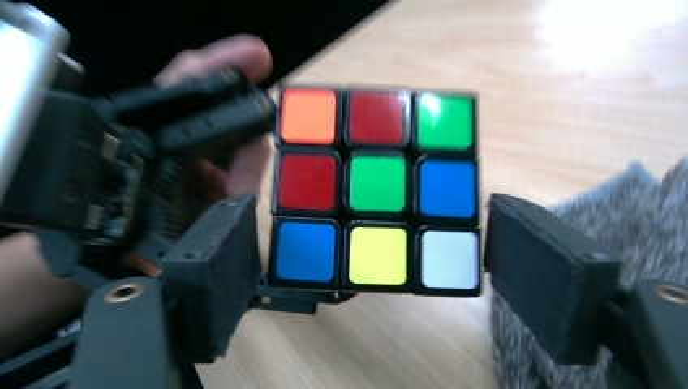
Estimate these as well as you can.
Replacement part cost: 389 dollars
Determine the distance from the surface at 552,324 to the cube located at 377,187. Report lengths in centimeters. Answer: 6.0 cm
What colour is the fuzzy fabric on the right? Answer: Grey
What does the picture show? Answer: A black gripper holds a multicoloured puzzle cube above a table, with a hand behind it and fuzzy fabric to the right.
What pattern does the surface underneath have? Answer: It has a light wood grain pattern.
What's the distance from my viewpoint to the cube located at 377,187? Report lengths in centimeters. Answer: 11.3 cm
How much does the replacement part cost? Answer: 389 dollars
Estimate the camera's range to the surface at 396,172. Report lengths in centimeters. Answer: 11.3 cm
